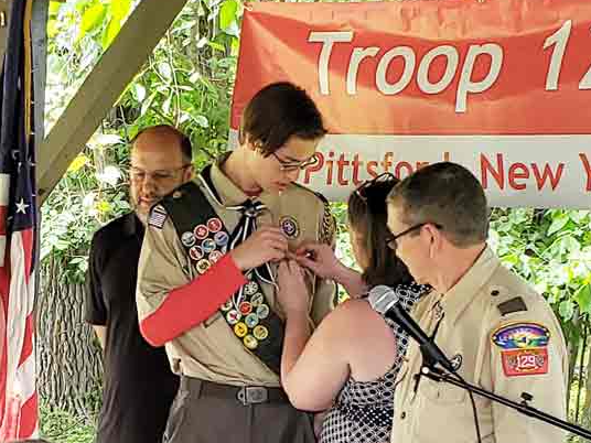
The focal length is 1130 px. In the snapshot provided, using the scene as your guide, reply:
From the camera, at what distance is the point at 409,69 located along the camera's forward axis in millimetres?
3633

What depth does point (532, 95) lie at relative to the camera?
3412 millimetres

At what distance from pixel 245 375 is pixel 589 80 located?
1.33 metres

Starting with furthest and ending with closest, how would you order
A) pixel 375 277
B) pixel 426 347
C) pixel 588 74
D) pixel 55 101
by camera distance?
pixel 55 101
pixel 588 74
pixel 375 277
pixel 426 347

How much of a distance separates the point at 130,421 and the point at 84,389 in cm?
377

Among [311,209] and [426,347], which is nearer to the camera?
[426,347]

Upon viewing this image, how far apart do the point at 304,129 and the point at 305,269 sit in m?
0.37

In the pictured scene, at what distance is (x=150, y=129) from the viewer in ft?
11.5

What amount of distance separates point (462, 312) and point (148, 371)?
1196mm

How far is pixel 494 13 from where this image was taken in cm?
351

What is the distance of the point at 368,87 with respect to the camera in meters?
3.69

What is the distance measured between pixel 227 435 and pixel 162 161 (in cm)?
92

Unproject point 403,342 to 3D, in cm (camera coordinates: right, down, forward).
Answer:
(25, 29, 267)

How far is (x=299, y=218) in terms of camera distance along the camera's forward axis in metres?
3.15

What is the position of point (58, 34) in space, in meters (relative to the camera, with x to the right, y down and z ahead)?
(-1.41, -1.11, 6.78)

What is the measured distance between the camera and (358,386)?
2729mm

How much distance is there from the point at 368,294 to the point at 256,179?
688mm

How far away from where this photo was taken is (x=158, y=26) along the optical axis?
3.45 m

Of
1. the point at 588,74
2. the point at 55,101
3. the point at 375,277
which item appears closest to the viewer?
the point at 375,277

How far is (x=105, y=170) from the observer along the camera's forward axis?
632cm

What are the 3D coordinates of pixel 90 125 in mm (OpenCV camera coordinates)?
(-626, -295, 3479)

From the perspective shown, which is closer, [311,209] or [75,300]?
[311,209]

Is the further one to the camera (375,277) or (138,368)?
(138,368)
